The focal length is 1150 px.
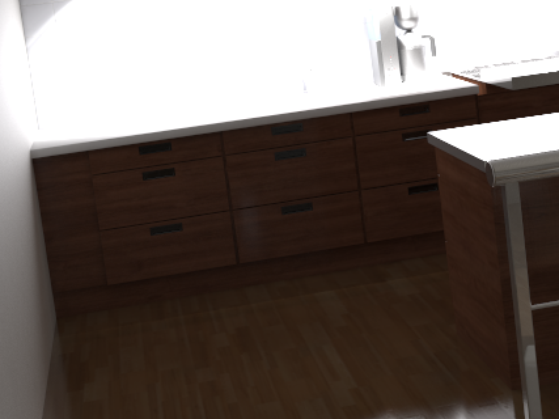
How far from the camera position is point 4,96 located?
4.36 meters

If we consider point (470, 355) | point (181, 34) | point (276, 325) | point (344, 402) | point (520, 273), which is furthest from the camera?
point (181, 34)

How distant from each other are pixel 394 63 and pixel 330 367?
198 centimetres

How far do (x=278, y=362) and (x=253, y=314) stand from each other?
0.62 metres

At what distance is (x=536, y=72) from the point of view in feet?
11.6

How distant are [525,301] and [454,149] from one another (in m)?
1.61

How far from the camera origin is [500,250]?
12.5ft

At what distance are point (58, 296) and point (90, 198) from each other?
0.48m

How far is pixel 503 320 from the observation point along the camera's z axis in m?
3.86

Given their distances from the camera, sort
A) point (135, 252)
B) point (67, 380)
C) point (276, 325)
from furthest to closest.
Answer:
point (135, 252), point (276, 325), point (67, 380)

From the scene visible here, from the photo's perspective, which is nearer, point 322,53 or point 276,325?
point 276,325

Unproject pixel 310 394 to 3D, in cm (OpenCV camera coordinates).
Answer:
(11, 64, 410)

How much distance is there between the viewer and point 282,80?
18.9ft

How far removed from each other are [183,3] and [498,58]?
5.59ft

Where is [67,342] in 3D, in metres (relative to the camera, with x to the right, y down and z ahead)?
(-0.91, 0.56, 5.02)

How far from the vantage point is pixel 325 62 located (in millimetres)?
5779

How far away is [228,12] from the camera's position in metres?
5.81

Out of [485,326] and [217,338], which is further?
[217,338]

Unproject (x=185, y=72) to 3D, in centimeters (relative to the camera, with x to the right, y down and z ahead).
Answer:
(-48, -70, 584)

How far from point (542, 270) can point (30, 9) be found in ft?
9.96

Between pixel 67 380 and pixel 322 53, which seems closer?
pixel 67 380

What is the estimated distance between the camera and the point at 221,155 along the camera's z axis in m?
5.31

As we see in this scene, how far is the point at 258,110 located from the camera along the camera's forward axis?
5.49 m
